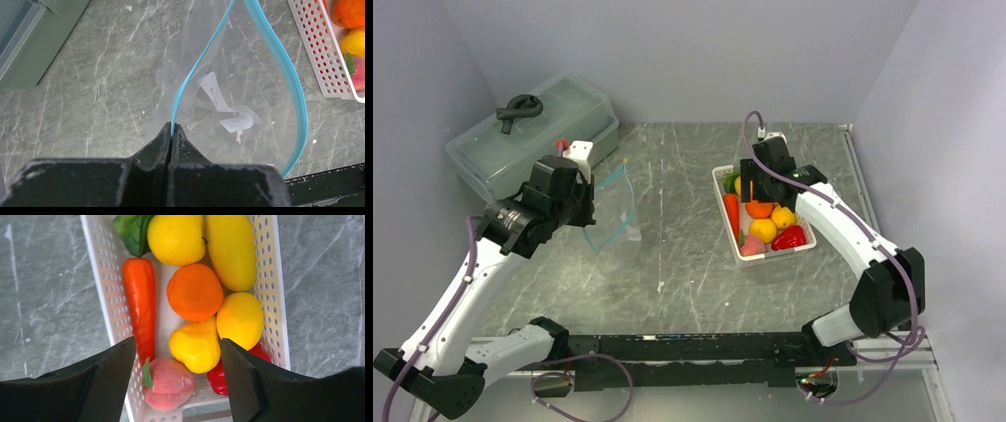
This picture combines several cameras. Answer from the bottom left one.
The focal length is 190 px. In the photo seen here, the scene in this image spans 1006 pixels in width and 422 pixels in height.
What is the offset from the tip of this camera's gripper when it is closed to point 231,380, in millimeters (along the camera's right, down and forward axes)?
(34, 20, -35)

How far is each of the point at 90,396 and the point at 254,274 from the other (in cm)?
23.8

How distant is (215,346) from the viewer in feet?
0.800

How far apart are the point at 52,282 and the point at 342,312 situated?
472mm

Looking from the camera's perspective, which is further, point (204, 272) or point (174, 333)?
point (174, 333)

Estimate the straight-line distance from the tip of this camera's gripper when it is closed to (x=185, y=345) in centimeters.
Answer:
9.4

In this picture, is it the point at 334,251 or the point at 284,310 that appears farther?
the point at 334,251

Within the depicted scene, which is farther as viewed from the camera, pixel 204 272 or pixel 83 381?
pixel 204 272

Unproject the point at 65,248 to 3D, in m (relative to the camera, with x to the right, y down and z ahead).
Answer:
(-0.184, -0.104, 0.281)

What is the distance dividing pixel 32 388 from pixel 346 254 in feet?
1.315

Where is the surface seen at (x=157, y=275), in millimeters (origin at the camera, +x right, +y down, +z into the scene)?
(-44, -65, 288)

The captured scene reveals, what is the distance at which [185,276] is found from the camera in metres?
0.232

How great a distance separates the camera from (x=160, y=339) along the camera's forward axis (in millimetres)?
305

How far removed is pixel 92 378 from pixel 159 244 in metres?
0.182

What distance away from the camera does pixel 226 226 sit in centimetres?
22.4

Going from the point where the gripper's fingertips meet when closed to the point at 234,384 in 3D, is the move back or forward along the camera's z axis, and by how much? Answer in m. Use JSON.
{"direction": "back", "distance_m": 0.041}

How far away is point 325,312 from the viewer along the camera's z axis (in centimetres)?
30.6

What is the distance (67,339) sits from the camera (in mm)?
303

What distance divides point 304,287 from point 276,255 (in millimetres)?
129

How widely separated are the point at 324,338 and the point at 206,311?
0.750 ft

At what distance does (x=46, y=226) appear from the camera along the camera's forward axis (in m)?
0.276

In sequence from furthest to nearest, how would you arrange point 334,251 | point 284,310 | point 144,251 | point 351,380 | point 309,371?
point 309,371 > point 334,251 > point 144,251 > point 284,310 > point 351,380

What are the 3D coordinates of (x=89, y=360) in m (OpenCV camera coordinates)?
(-0.050, 0.022, 0.096)

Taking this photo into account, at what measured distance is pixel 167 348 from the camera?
0.307 m

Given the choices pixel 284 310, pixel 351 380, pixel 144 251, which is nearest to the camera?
pixel 351 380

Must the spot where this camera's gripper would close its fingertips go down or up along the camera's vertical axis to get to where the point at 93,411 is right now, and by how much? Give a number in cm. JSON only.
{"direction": "down", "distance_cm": 2.3}

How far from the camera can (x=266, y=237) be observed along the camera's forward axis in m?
0.221
